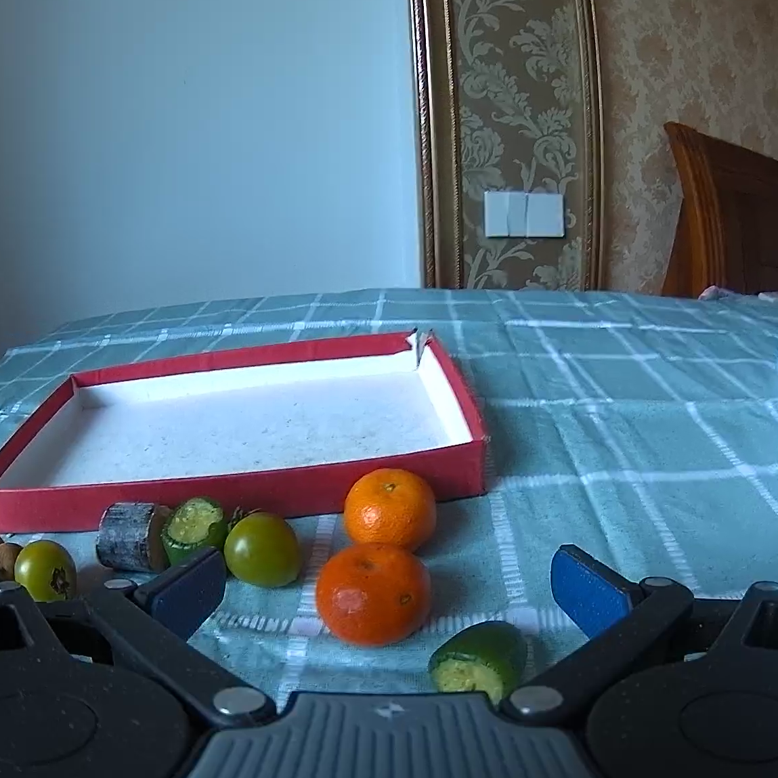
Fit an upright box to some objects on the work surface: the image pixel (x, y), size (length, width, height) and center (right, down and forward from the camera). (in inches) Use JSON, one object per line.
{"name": "green tomato", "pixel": [262, 550], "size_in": [1.3, 0.8, 1.2], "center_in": [-2.2, 2.9, 8.4]}

